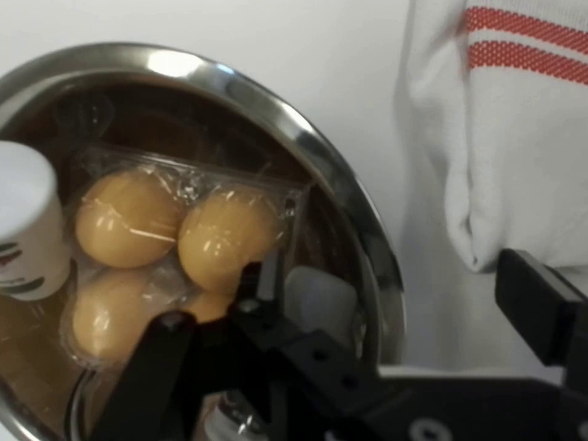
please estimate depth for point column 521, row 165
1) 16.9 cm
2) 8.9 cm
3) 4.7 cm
1
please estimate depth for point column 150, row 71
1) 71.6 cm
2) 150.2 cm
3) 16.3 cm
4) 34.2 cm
3
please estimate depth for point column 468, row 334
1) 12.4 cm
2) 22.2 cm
2
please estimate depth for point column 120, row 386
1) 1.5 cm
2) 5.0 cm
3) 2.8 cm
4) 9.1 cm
4
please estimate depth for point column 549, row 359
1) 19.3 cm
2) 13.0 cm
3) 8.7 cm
2
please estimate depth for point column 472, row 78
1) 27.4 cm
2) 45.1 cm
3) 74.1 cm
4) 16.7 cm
4
